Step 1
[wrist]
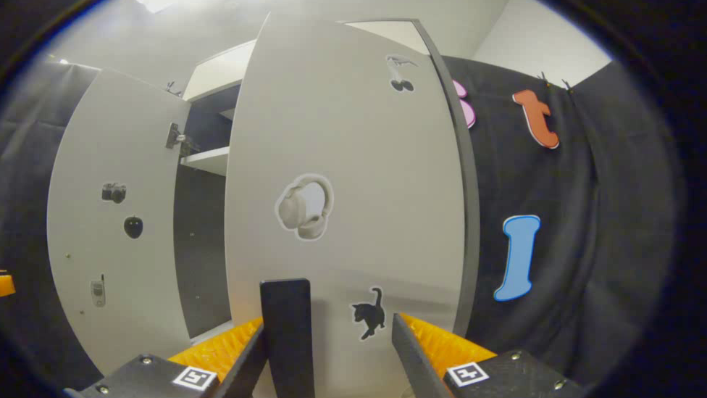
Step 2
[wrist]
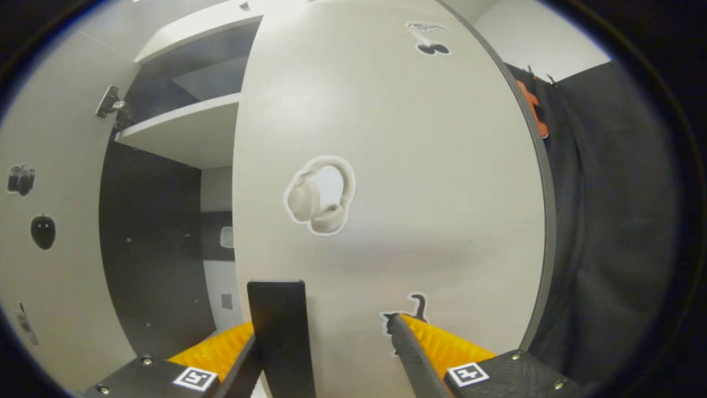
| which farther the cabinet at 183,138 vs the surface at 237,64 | The surface at 237,64. |
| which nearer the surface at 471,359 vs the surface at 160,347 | The surface at 471,359. |
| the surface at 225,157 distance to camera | 0.378 metres. |
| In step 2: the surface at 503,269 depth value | 0.156 metres. |
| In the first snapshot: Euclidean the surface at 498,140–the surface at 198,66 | 0.888 metres. |
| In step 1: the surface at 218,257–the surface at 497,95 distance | 1.045 metres. |
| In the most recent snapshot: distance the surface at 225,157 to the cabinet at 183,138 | 0.118 metres. |
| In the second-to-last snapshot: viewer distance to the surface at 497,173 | 0.632 metres. |
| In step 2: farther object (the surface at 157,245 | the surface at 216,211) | The surface at 216,211. |
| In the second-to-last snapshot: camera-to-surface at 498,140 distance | 0.637 metres. |
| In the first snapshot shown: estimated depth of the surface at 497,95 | 0.645 metres. |
